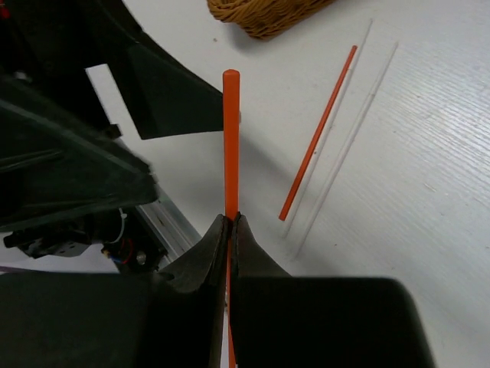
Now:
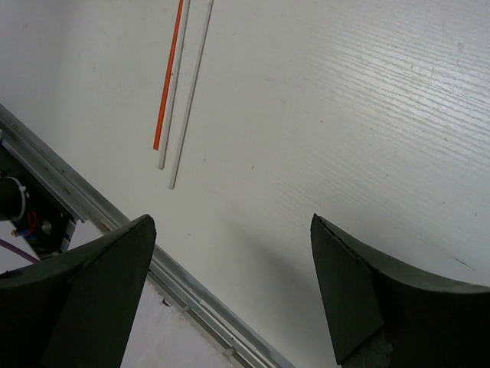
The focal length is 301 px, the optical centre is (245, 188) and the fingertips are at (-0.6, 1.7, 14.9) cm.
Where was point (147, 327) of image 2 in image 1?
out of view
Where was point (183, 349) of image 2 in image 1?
out of view
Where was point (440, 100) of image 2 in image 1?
out of view
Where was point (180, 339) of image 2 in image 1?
out of view
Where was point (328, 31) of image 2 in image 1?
out of view
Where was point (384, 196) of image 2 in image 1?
out of view
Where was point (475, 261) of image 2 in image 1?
out of view
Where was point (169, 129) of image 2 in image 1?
[300, 204]
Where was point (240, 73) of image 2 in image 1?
[396, 173]
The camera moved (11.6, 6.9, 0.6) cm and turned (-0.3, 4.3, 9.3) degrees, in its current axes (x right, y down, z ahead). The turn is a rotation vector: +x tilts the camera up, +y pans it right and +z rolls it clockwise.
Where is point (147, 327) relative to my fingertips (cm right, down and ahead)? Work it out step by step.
In image 1: out of view, so can't triangulate
Estimated depth ≈ 34.4 cm
Right of the camera ≈ -11.3 cm
Down from the camera ≈ 16.1 cm
From the fingertips = (right, down, depth) - fingertips = (-11.3, 16.1, 34.4) - (-0.6, 1.7, 14.9) = (-10.7, 14.4, 19.5) cm
Would closing now pinch that exact spot? no
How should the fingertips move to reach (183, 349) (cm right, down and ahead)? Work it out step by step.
In image 1: out of view, so can't triangulate
Estimated depth ≈ 31.9 cm
Right of the camera ≈ -6.6 cm
Down from the camera ≈ 17.3 cm
From the fingertips = (right, down, depth) - fingertips = (-6.6, 17.3, 31.9) - (-0.6, 1.7, 14.9) = (-6.0, 15.6, 17.0) cm
Would closing now pinch that exact spot? no
